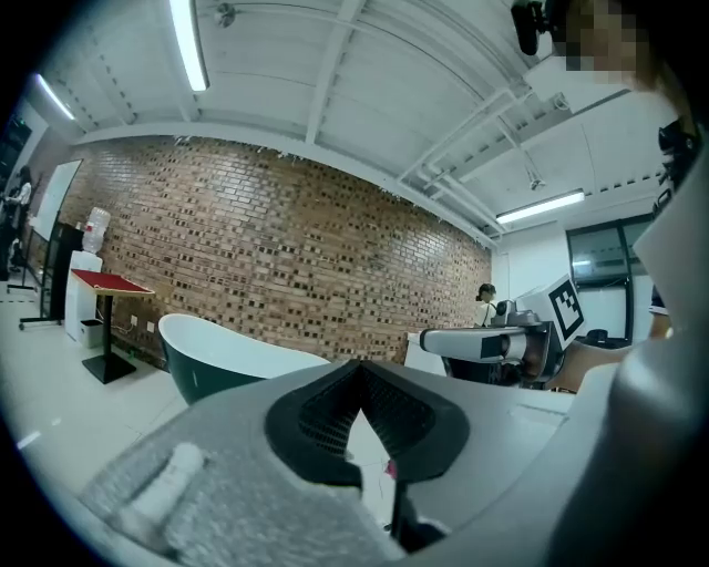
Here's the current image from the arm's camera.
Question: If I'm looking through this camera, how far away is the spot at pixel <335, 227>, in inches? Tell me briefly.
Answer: The spot at pixel <335, 227> sits 62.9 inches from the camera.

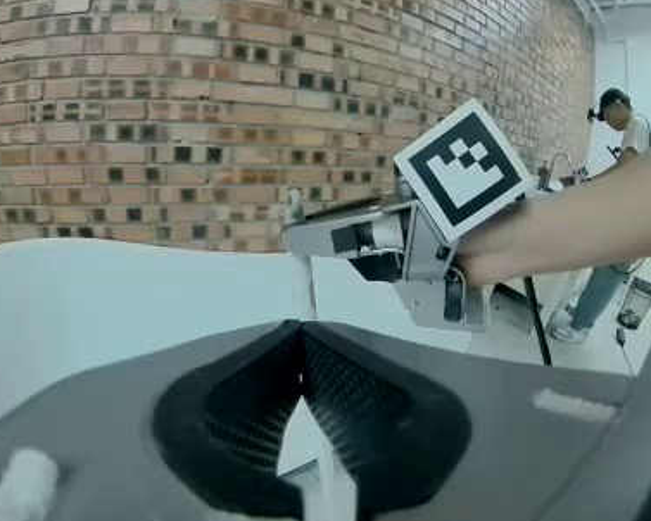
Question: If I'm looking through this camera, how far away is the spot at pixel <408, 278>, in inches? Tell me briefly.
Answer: The spot at pixel <408, 278> sits 7.3 inches from the camera.

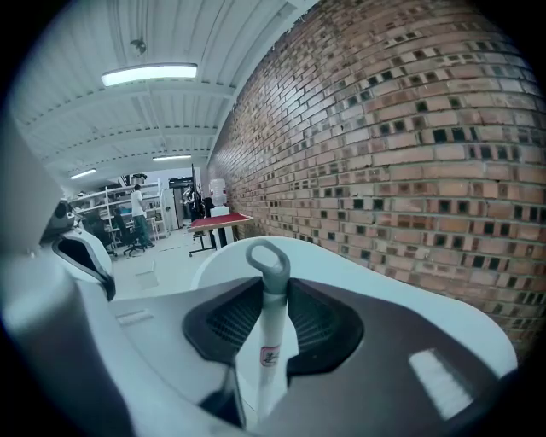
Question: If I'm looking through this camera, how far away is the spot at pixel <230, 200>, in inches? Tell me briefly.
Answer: The spot at pixel <230, 200> sits 86.7 inches from the camera.

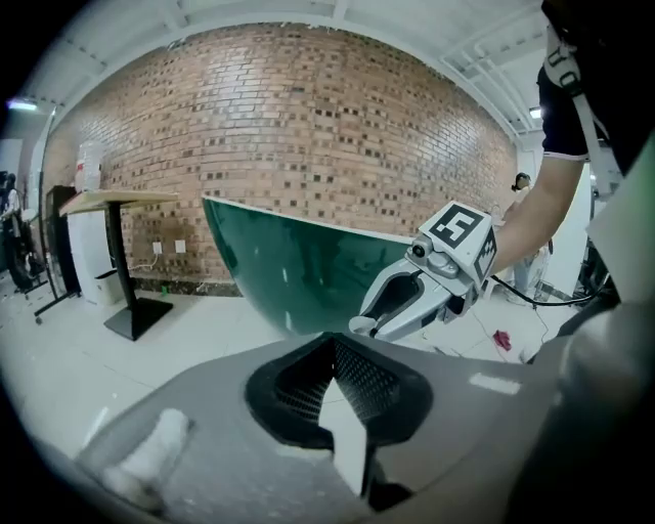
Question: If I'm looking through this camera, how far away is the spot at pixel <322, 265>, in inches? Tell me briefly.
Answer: The spot at pixel <322, 265> sits 16.6 inches from the camera.

